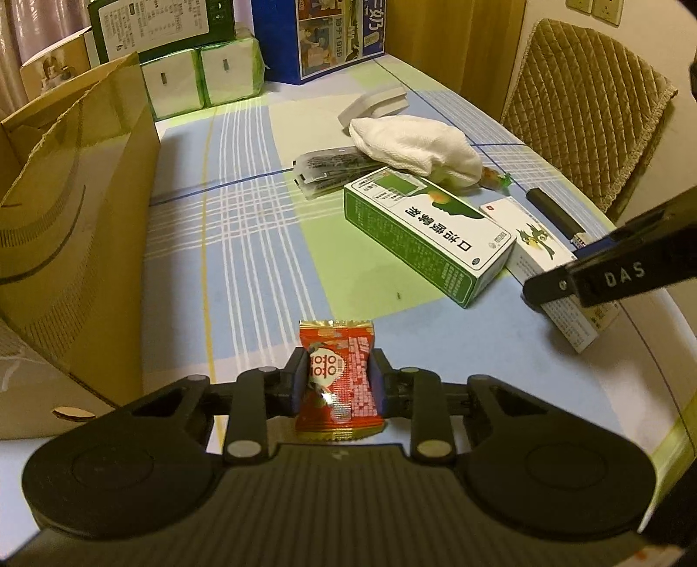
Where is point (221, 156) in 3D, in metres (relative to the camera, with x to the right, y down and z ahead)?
(-0.127, -0.128, 0.314)

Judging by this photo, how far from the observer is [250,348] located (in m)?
0.179

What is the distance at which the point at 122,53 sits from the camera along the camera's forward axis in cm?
29.1

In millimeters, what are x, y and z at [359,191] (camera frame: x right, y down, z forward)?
(13, -60, 223)

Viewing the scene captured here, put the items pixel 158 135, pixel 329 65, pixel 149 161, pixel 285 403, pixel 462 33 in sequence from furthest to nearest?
pixel 462 33, pixel 329 65, pixel 158 135, pixel 149 161, pixel 285 403

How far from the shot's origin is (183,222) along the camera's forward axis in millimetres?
250

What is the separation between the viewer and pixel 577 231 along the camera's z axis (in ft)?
0.761

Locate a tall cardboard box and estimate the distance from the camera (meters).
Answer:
[74,210], 0.120 meters

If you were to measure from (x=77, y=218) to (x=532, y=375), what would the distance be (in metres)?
0.266

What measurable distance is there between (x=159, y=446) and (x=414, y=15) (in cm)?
84.5

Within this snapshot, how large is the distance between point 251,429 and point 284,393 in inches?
1.39

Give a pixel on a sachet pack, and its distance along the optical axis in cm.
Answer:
[331,170], 26.5 cm

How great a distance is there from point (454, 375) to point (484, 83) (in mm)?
935

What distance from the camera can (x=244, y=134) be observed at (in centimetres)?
34.2

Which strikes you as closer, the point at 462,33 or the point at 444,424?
the point at 444,424

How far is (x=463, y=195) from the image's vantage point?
0.899 ft

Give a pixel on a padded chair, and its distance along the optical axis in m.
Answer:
[584,100], 0.517 m

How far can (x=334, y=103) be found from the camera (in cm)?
39.7

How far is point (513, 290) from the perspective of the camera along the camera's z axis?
205mm

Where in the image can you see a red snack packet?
[336, 349]

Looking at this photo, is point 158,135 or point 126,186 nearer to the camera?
point 126,186
